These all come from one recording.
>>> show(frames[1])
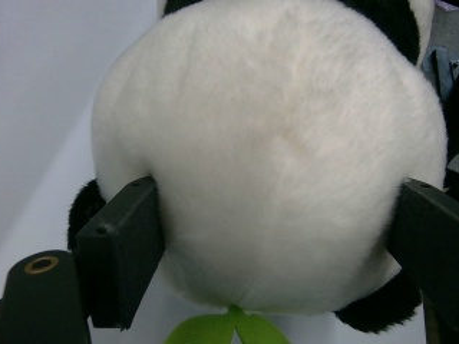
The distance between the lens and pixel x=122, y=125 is 9 centimetres.
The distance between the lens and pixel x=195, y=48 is 8 centimetres.
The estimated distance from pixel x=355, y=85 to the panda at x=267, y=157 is 3 centimetres.
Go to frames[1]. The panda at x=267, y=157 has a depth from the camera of 7 centimetres.
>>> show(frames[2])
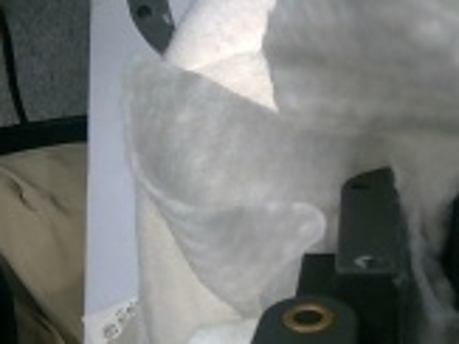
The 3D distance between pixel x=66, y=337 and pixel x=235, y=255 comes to 37 centimetres.
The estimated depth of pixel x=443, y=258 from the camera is 11 centimetres.
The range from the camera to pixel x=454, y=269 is 10 centimetres.
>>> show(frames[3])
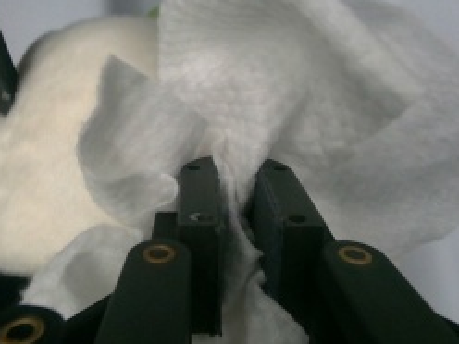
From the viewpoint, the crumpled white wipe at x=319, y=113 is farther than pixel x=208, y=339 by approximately 3 centimetres.
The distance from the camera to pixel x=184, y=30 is 11 centimetres.
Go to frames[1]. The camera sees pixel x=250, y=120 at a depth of 8 centimetres.
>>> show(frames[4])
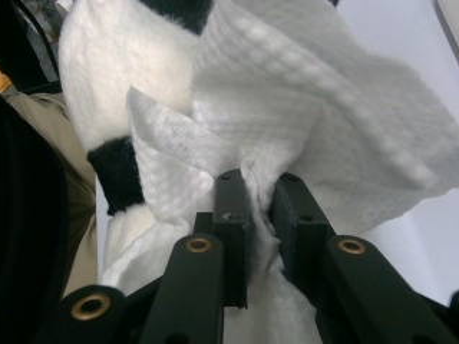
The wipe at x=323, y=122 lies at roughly 10 centimetres from the camera.
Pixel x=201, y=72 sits 11 centimetres from the camera.
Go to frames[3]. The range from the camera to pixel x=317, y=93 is 11 centimetres.
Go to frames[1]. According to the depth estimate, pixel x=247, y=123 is 8 centimetres from the camera.
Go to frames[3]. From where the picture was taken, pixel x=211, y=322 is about 8 centimetres away.
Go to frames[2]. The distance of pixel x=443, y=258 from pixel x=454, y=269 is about 1 centimetre.
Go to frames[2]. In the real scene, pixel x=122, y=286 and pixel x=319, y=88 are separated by 24 centimetres, point to point.
